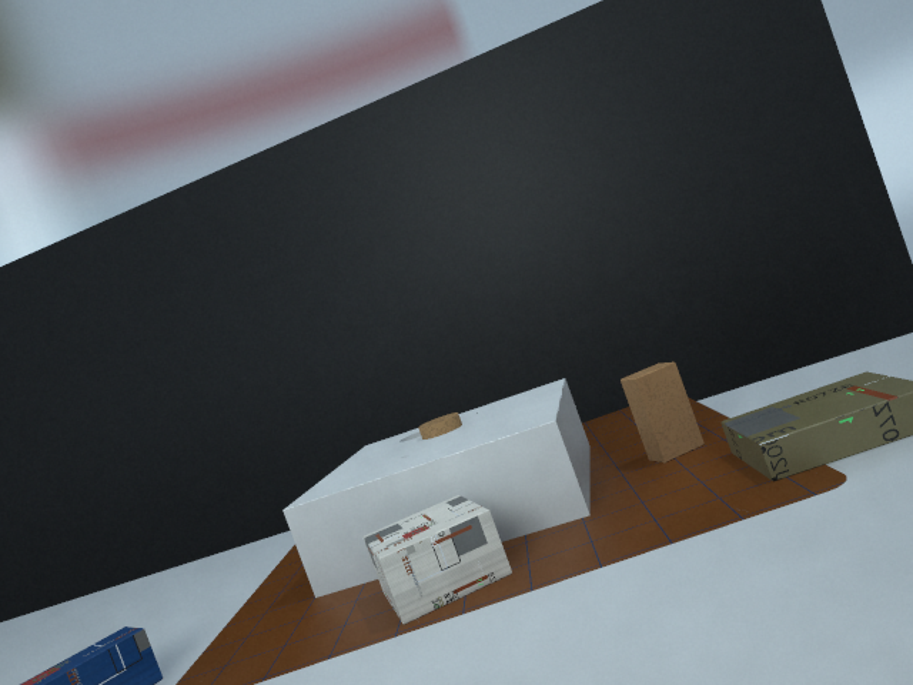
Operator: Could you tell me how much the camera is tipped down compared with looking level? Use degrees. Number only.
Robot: 2
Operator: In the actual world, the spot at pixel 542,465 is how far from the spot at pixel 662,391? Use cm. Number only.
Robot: 12
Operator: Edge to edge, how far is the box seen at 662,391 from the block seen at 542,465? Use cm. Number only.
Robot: 5
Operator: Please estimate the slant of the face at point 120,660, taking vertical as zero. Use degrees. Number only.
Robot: 0
